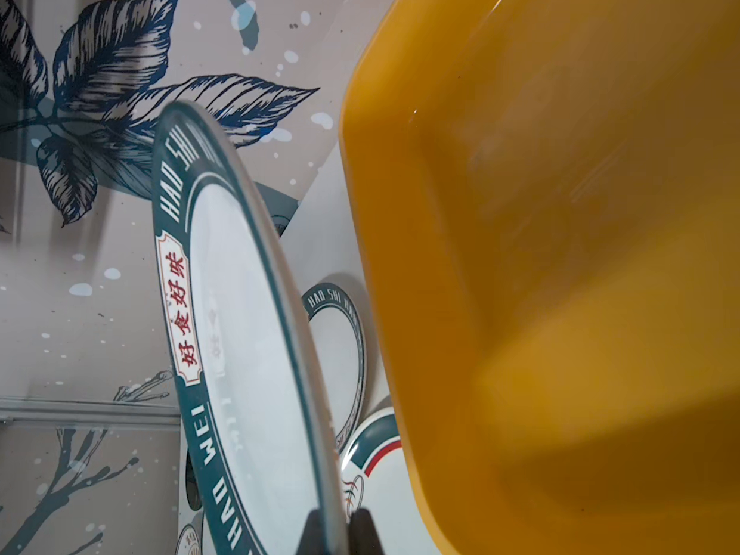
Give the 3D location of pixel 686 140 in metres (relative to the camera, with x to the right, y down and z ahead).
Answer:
(0.149, -0.060, 0.206)

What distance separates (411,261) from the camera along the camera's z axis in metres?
0.290

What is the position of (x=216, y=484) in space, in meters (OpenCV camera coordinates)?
(-0.076, 0.096, 0.189)

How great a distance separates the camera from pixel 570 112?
0.255m

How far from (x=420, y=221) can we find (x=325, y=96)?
0.824ft

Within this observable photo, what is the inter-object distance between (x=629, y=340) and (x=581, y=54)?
0.535 ft

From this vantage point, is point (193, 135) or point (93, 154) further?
point (93, 154)

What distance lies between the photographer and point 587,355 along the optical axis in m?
0.219

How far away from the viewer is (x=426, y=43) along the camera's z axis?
0.328 m

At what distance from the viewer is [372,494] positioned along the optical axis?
1.054ft

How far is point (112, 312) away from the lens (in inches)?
25.54

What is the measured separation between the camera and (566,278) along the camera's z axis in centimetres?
23.6

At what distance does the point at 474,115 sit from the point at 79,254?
560mm

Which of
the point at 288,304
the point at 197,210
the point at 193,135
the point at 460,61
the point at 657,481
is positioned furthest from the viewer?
the point at 460,61

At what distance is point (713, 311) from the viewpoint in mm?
184

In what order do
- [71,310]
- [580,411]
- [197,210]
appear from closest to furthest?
[197,210] < [580,411] < [71,310]

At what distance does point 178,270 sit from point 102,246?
18.62 inches

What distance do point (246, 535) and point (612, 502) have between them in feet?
0.558

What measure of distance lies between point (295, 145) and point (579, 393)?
0.427 meters

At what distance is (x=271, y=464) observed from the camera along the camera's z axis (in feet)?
0.492

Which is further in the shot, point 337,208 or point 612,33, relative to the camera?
point 337,208

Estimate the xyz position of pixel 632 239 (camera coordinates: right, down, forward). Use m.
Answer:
(0.131, -0.017, 0.215)

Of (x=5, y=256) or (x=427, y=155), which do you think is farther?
(x=5, y=256)
